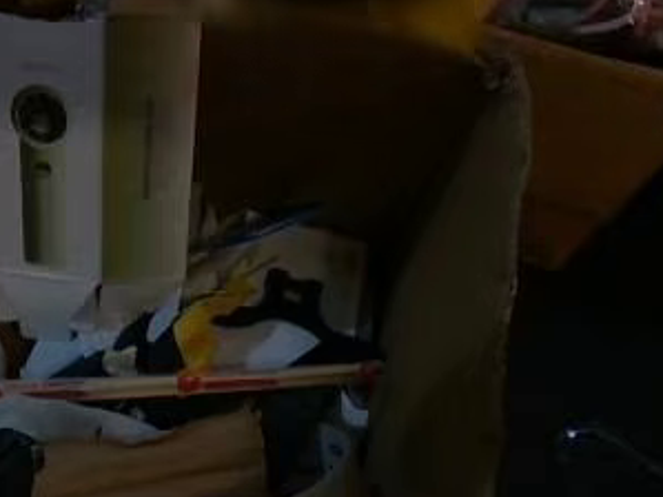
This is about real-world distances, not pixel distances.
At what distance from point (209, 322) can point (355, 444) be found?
83 millimetres

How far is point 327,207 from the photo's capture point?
0.46 meters

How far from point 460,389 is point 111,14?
188 mm

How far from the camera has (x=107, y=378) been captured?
0.36 metres

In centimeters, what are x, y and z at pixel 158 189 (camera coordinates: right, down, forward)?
(-7.1, -2.4, 37.3)

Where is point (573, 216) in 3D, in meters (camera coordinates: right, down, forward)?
(0.220, -0.028, 0.873)

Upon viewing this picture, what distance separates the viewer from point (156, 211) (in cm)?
37.6

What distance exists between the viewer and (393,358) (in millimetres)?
407

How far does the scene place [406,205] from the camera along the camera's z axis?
17.60 inches

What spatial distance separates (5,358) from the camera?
36.0 cm

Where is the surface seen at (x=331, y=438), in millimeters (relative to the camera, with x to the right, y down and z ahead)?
(0, 81, 388)

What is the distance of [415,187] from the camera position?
436 millimetres

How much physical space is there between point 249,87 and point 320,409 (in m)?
0.14

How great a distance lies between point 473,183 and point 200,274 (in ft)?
0.43

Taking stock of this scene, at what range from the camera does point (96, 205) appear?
0.37 meters

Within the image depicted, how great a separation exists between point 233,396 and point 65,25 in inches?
6.38

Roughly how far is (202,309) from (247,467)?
7.9cm

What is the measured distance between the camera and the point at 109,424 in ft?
1.13
